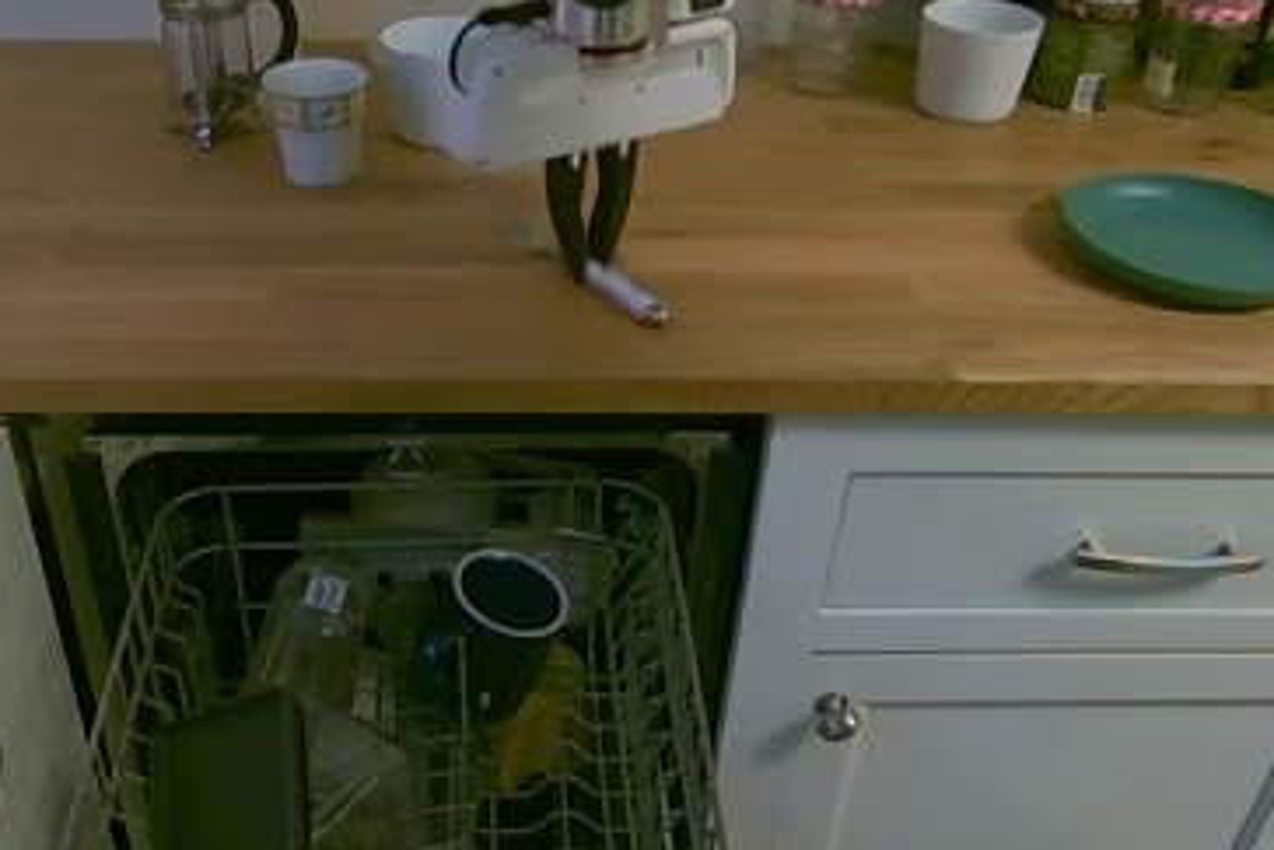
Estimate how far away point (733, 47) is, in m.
0.899
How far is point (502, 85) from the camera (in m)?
0.843
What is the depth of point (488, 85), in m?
0.839
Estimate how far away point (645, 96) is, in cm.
89.6
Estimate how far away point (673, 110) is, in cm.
91.2
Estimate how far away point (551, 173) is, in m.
0.912
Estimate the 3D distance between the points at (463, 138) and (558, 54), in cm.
7.6
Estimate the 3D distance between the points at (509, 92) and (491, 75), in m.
0.018
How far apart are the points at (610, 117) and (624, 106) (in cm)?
1.1
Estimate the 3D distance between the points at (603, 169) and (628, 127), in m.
0.039
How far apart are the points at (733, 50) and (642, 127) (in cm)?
7.6
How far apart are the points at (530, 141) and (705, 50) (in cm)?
13.4
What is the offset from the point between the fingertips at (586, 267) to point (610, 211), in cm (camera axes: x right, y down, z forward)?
1.4, -3.2, -3.0
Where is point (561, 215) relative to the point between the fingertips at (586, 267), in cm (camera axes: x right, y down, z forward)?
-2.0, -2.7, -4.6
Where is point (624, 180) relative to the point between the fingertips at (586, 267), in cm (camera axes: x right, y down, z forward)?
2.2, -5.2, -3.9
